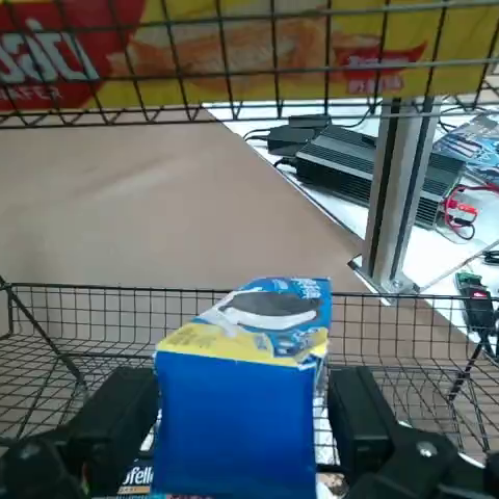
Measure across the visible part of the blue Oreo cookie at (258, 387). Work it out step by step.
True size ≈ 5.2 cm
Edge pixels: (160, 386), (316, 389)
Apparent size = √((316 - 160)² + (389 - 386)²) = 156 px
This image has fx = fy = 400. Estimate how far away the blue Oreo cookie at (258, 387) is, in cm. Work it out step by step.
Depth = focal length · true size / apparent size = 400 · 5.2 / 156 = 13.3 cm
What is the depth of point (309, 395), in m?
0.130
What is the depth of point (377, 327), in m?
0.474
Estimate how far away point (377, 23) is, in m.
0.095
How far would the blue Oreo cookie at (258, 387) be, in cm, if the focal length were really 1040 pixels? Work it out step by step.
Depth = focal length · true size / apparent size = 1040 · 5.2 / 156 = 34.7 cm
